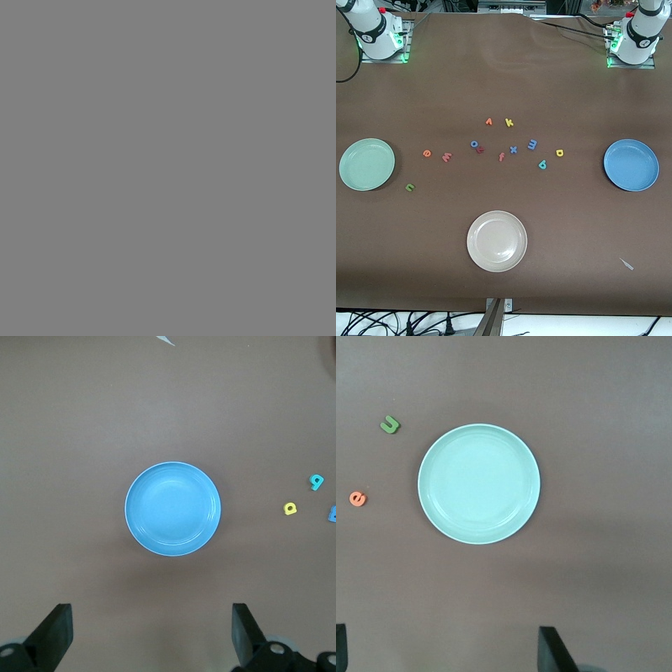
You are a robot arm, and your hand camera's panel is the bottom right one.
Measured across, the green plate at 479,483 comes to 0.198 m.
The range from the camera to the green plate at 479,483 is 0.547 m.
